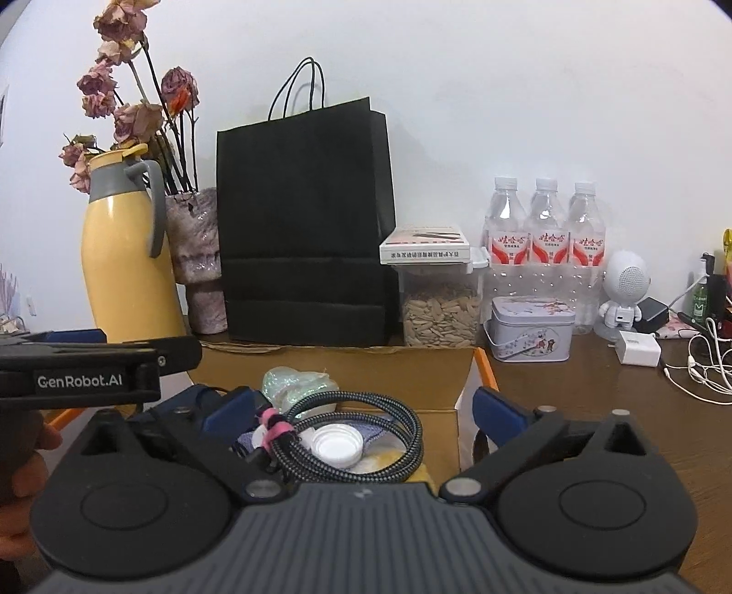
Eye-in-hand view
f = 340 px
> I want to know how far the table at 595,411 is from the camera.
Roughly 276 mm.
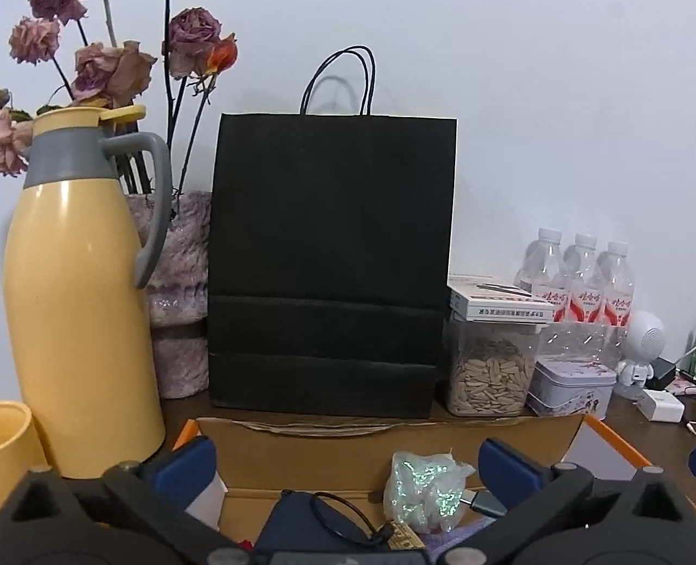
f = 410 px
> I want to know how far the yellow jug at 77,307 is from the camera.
Roughly 256 mm.
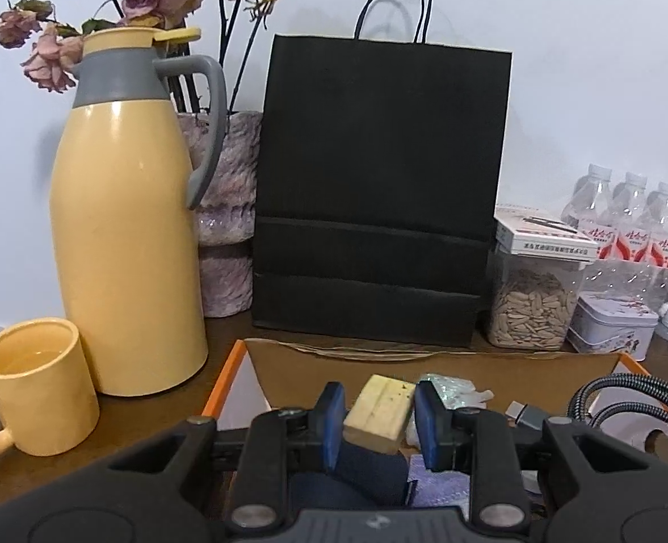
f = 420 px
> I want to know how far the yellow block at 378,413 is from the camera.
Roughly 138 mm.
